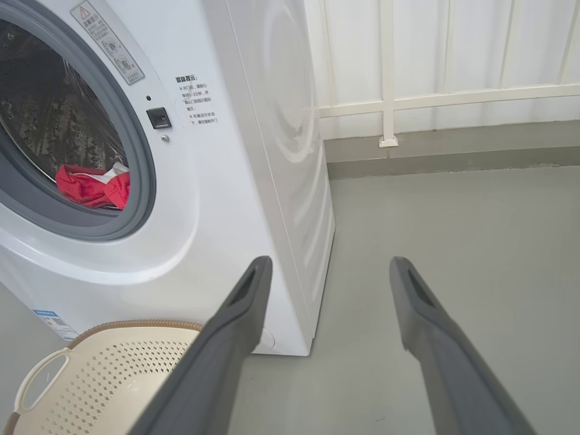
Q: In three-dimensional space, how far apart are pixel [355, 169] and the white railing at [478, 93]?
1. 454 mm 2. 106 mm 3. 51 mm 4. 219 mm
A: 1. 454 mm
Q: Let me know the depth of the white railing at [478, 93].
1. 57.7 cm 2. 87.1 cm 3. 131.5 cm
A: 2. 87.1 cm
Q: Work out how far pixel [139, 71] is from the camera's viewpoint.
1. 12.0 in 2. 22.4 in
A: 1. 12.0 in
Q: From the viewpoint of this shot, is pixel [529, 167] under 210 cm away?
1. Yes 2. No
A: 1. Yes
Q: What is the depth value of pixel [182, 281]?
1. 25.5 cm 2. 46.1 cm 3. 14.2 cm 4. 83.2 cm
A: 2. 46.1 cm
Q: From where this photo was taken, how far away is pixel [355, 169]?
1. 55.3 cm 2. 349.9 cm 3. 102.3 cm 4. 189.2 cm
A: 3. 102.3 cm
